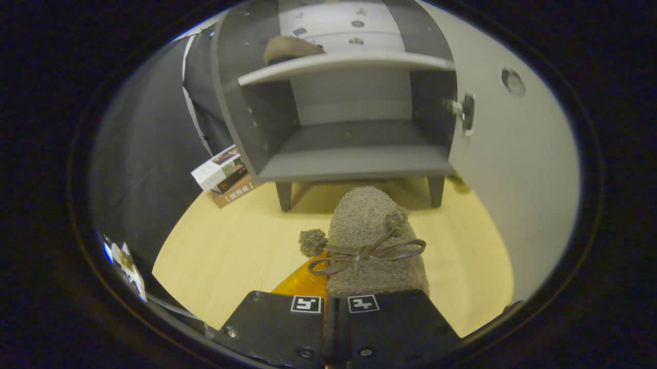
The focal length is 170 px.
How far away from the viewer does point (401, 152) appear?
0.281 metres

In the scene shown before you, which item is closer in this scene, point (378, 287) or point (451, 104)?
point (378, 287)

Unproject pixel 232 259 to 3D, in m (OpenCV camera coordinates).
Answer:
(-0.212, 0.165, 0.279)

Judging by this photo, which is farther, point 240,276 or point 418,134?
point 418,134

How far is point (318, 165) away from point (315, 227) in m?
0.142

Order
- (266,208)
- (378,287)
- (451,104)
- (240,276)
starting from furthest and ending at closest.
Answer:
(266,208)
(240,276)
(451,104)
(378,287)

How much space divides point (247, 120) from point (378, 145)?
250 millimetres

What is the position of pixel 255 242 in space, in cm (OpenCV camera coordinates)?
(-16.6, 12.4, 31.5)

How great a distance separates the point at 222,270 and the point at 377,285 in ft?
1.095

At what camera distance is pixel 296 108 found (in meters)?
0.435

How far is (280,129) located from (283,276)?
1.145ft

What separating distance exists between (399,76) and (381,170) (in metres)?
0.375

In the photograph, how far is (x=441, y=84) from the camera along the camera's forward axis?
192 millimetres

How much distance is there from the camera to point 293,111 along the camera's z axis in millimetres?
417

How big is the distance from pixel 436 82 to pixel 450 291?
0.419 metres

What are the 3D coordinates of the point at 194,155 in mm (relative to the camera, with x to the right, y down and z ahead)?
(-708, -209, 620)

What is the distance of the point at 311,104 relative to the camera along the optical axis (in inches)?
17.12

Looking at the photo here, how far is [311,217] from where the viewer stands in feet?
1.158

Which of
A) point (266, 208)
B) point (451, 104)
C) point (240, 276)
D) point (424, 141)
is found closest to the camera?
point (451, 104)

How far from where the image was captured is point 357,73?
35.2 centimetres

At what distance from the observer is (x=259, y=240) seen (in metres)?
0.318

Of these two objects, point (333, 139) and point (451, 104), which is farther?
point (333, 139)

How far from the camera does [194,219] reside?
1.311 ft
